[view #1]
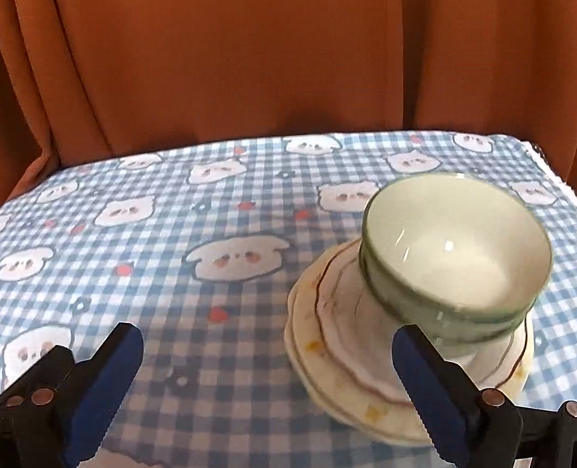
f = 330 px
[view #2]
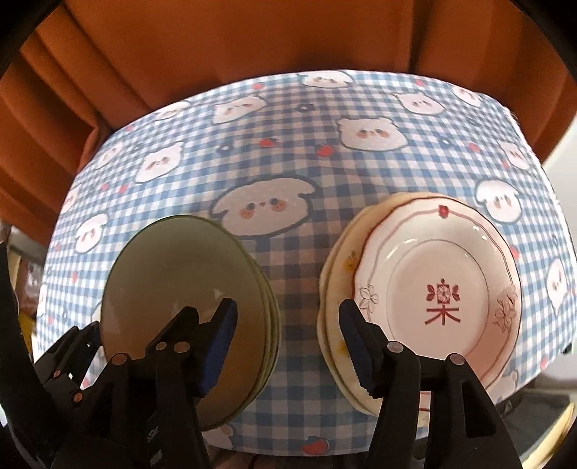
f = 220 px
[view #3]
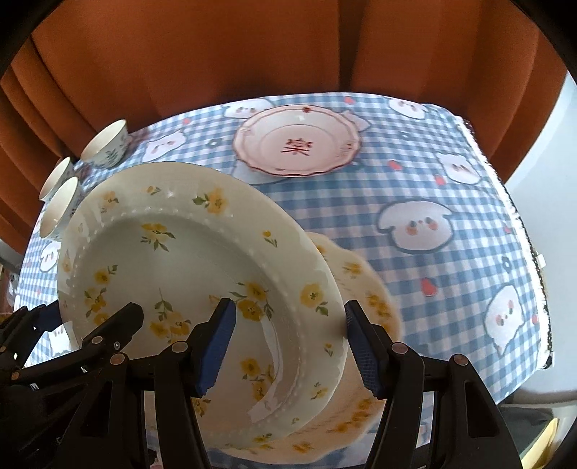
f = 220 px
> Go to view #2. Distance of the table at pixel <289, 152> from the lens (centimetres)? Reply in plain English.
The camera is 25.7 centimeters from the table at pixel <289, 152>.
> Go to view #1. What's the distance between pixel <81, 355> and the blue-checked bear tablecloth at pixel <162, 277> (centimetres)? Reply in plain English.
Straight line: 12.1 centimeters.
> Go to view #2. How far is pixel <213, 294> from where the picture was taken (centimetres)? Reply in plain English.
I'd estimate 15.2 centimeters.
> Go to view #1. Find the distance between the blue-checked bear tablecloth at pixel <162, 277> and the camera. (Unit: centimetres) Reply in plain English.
Estimated at 33.1 centimeters.
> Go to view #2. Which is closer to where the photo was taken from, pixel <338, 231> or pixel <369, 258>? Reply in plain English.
The closer one is pixel <369, 258>.
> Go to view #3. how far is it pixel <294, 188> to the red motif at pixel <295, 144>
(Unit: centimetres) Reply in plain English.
It comes to 7.9 centimeters.
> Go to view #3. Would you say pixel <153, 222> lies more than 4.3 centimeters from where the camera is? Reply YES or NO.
YES.
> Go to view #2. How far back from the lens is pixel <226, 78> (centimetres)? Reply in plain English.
Somewhere near 34.1 centimeters.
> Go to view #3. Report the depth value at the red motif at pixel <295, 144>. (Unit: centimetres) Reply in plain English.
I'd estimate 29.2 centimeters.
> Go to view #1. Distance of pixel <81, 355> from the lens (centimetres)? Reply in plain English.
24.8 centimeters.
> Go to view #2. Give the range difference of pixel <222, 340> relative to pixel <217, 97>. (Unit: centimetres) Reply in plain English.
Around -26.0 centimeters, I think.
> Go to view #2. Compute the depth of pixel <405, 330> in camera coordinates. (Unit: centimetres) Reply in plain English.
14.4 centimeters, roughly.
